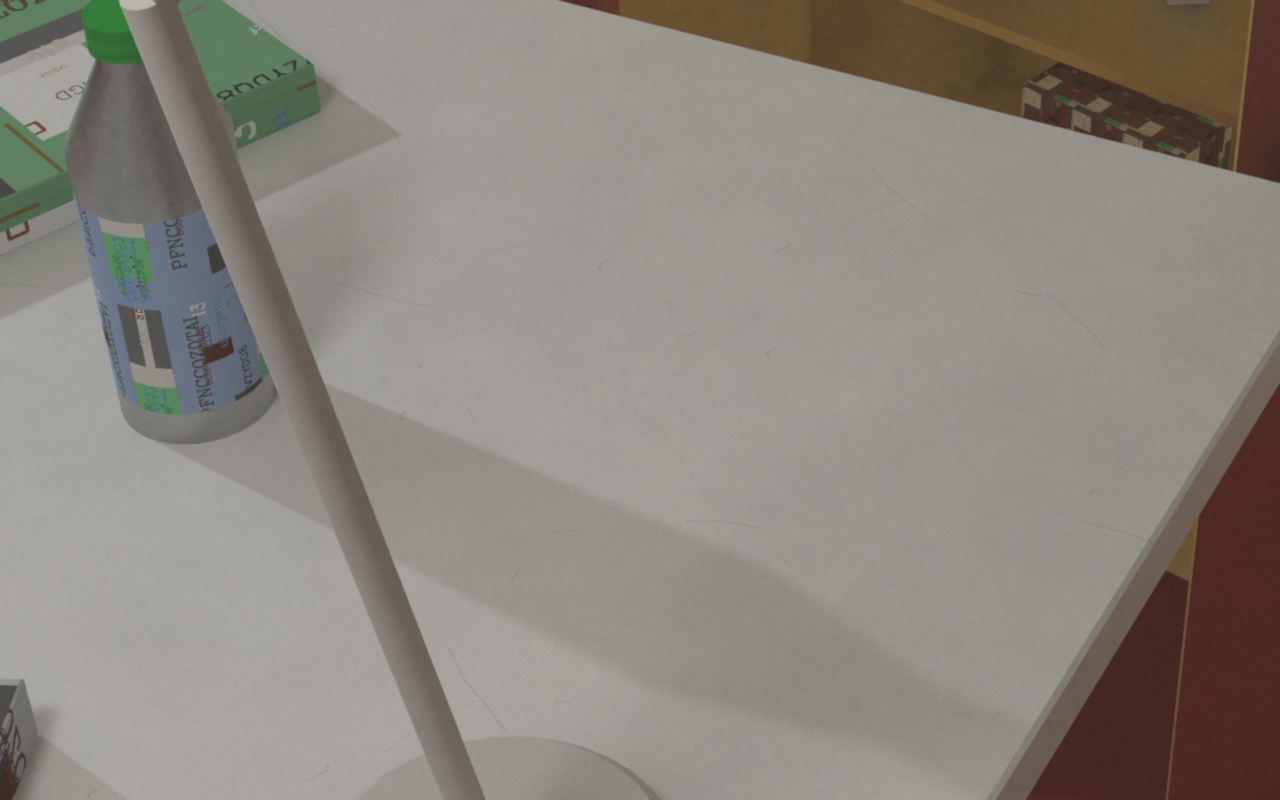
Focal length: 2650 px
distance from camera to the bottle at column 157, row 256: 966 mm.
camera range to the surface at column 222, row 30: 1212 mm.
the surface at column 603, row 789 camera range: 846 mm.
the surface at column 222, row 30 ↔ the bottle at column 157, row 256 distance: 273 mm.
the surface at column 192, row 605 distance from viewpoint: 950 mm.
